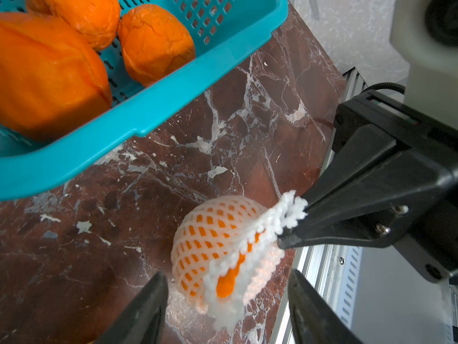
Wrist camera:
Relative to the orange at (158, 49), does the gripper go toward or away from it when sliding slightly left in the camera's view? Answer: Toward.
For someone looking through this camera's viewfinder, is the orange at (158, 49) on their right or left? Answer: Left.
